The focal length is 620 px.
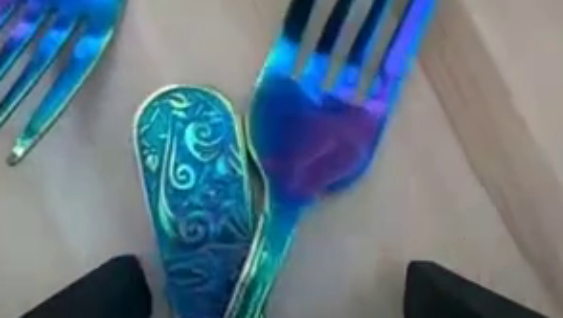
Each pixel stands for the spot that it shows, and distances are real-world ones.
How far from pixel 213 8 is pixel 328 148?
0.035 metres

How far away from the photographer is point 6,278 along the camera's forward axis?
0.336 feet

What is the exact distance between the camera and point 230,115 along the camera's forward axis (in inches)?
4.28

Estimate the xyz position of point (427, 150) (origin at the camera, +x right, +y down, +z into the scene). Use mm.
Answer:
(26, -2, 117)

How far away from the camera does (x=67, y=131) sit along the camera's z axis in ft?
0.358

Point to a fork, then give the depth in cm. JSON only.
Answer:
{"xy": [326, 127], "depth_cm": 10.6}

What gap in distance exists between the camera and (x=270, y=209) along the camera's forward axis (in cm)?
10.5

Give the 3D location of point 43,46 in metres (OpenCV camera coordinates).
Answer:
(-0.043, -0.020, 0.109)

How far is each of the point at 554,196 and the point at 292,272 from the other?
50 mm

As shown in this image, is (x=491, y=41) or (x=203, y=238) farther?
(x=491, y=41)

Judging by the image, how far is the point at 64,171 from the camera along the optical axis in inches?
4.24

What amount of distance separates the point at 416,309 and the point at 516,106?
4.5 centimetres

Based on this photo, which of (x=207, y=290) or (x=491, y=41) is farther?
(x=491, y=41)

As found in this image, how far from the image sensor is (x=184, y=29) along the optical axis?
0.379 ft

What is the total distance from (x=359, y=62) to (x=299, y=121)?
1.5 centimetres

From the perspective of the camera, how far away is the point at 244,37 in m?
0.117

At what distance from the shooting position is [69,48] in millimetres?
111
